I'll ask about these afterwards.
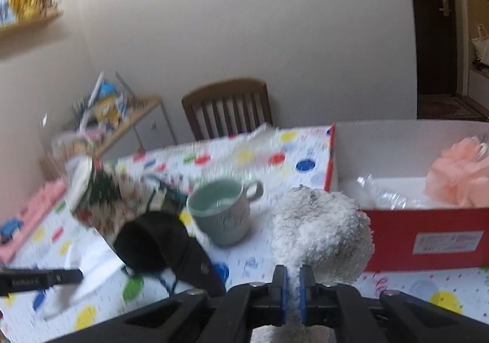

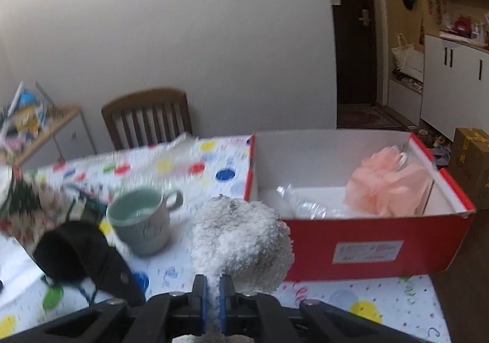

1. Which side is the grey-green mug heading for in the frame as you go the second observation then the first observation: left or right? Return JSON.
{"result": "right"}
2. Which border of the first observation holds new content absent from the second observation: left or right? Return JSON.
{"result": "left"}
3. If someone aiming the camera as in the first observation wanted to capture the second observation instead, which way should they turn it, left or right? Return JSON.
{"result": "right"}
